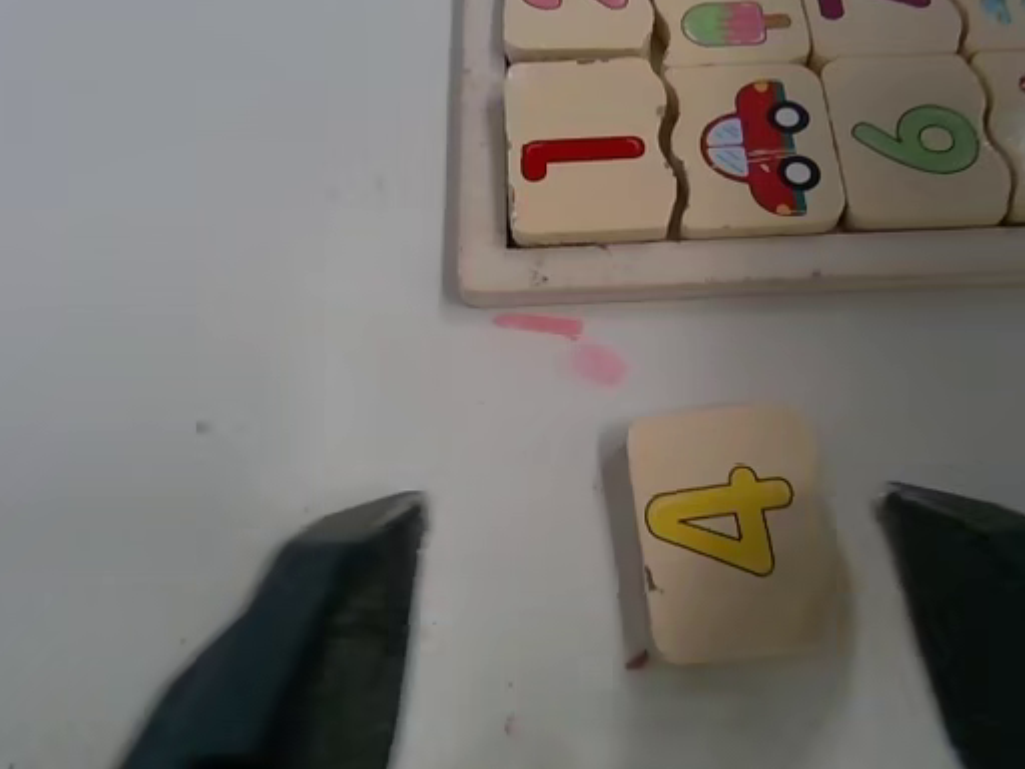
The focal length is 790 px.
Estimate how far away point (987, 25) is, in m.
0.144
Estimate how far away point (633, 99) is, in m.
0.136
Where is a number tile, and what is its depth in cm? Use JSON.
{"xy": [921, 163], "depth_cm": 13.2}
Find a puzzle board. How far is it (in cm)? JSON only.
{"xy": [965, 113], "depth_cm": 13.6}
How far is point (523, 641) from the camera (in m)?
0.109
